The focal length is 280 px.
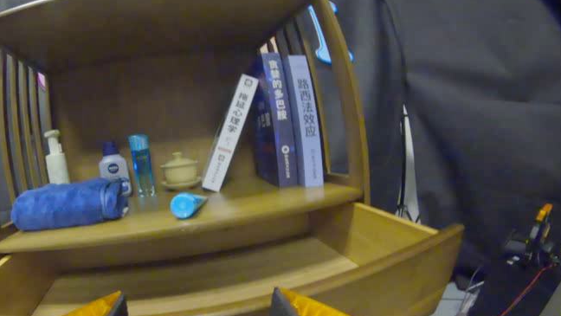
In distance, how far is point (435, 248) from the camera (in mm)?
219

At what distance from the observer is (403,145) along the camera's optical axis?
1.15m

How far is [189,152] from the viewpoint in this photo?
65.2 cm

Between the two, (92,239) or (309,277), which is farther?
(309,277)

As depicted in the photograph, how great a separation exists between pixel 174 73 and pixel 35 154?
388 millimetres

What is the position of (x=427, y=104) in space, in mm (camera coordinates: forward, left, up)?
(1053, -629, 264)

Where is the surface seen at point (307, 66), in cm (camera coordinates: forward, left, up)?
(48.3, -5.7, 18.6)

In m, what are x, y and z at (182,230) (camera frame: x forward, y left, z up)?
(0.312, 0.115, -0.099)

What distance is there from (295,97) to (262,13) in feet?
0.67

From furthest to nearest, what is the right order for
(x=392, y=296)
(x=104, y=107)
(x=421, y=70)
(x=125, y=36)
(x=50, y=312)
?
(x=421, y=70)
(x=104, y=107)
(x=125, y=36)
(x=50, y=312)
(x=392, y=296)

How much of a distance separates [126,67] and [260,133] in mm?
370

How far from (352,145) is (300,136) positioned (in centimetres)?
9.2

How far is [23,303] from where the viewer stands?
20.6cm

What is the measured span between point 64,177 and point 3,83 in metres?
0.26

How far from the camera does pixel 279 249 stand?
0.46 metres

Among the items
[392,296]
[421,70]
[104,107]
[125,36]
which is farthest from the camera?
[421,70]

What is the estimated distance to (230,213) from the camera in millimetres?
353

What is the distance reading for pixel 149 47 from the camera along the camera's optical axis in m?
0.54

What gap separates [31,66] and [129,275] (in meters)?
0.54

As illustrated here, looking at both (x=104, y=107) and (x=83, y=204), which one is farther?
(x=104, y=107)

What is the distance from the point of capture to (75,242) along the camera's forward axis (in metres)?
0.26

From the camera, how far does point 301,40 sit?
1.623 ft

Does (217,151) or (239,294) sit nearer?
(239,294)
